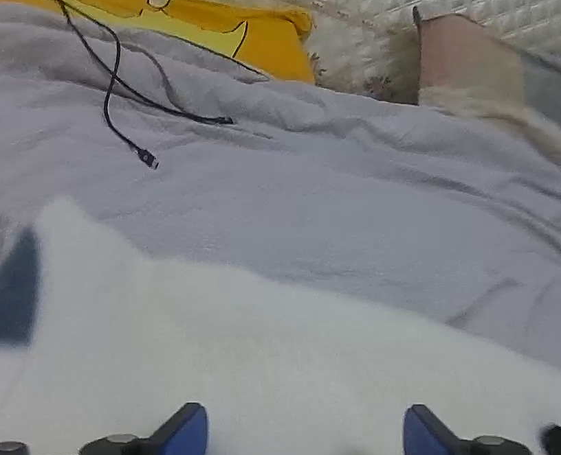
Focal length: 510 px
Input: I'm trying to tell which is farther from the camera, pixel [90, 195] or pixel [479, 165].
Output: Pixel [479, 165]
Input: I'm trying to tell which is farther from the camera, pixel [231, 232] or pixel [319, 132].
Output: Pixel [319, 132]
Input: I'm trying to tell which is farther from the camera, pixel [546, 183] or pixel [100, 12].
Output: Pixel [546, 183]
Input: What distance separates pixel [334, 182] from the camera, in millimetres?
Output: ~557 mm
